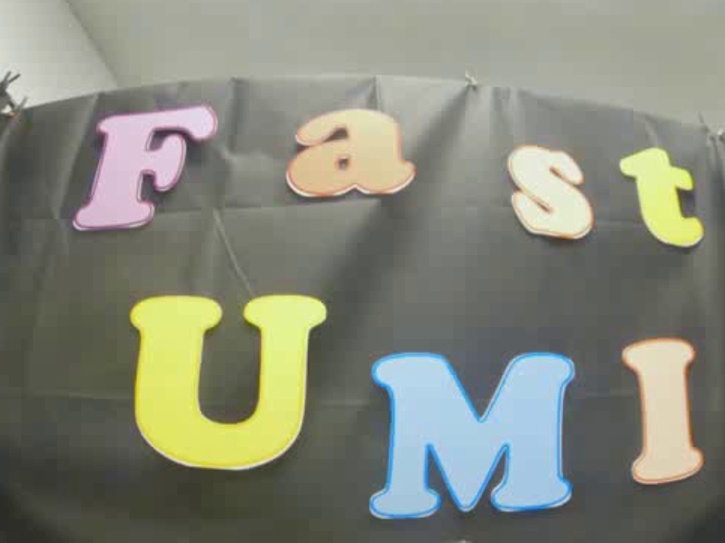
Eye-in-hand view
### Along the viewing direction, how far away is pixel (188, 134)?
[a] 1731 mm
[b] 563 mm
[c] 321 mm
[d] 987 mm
d

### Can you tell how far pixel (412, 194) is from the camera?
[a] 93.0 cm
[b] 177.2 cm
a

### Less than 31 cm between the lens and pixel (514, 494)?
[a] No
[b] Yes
a

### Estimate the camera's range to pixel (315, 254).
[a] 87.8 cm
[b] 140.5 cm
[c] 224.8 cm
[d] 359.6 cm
a

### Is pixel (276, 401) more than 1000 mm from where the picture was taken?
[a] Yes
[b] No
b

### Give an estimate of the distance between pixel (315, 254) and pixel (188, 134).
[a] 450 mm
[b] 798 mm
a

